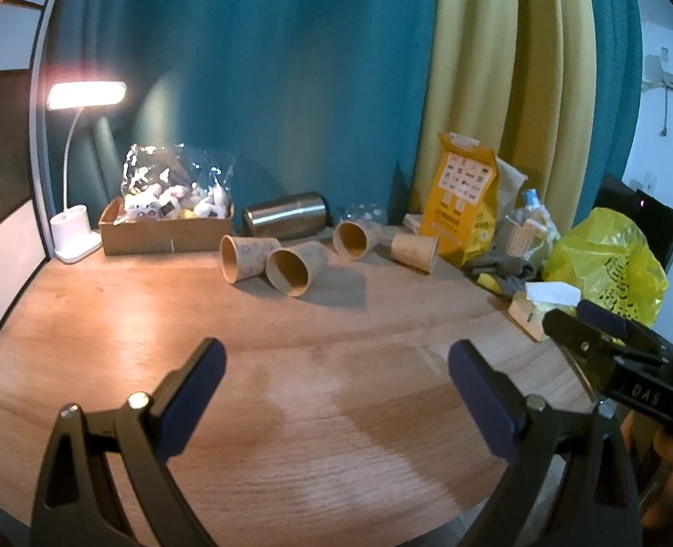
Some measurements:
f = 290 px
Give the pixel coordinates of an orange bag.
<464, 196>
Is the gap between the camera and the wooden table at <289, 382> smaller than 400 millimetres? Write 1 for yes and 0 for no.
1
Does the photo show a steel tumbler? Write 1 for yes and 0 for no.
1
